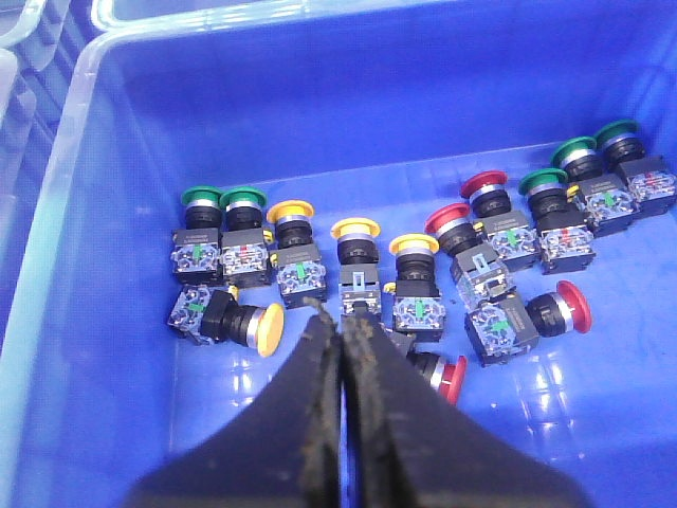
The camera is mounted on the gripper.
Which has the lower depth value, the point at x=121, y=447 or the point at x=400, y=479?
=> The point at x=400, y=479.
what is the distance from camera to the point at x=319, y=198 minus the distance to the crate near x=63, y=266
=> 194 mm.
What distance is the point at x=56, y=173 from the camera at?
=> 275 mm.
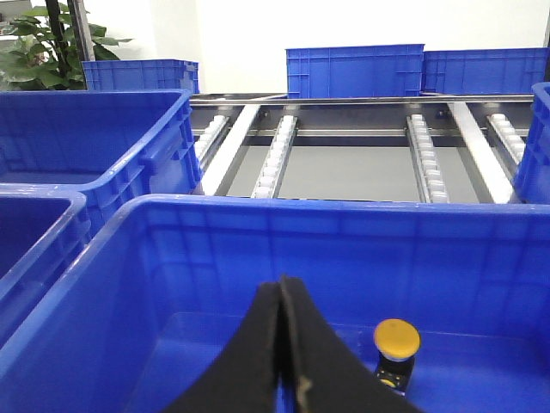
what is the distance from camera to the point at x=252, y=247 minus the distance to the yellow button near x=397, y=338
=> 68 mm.
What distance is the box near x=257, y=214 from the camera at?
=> 412 mm.
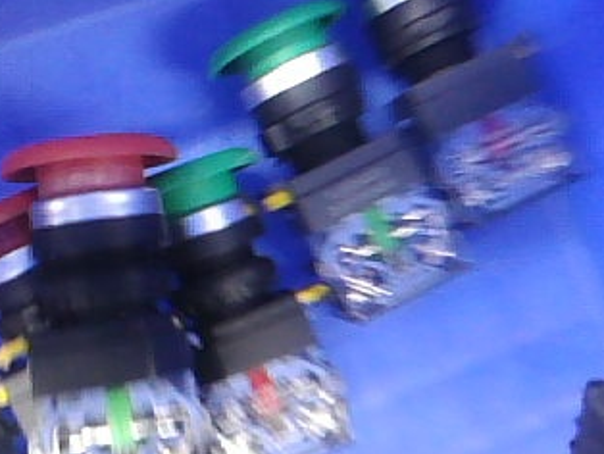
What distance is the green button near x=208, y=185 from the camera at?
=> 224 mm.
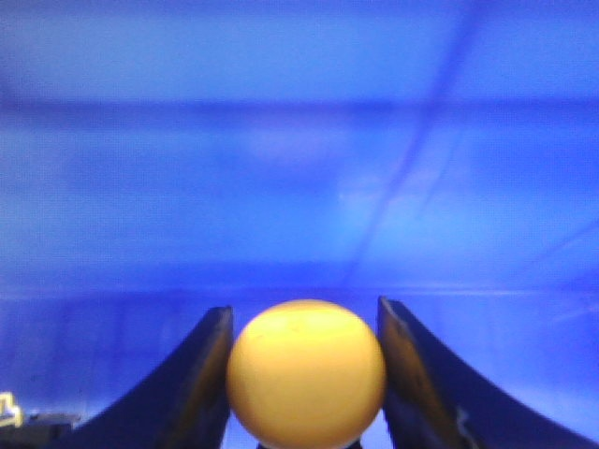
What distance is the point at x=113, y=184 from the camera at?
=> 112 mm.
